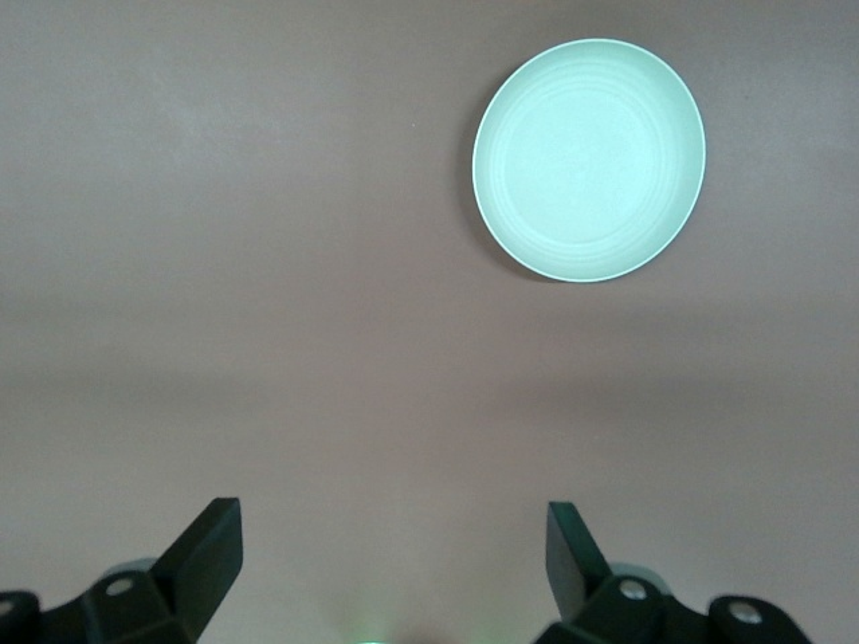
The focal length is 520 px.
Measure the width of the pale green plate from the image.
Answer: about 22.5 centimeters
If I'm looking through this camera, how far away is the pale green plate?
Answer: about 51.3 centimeters
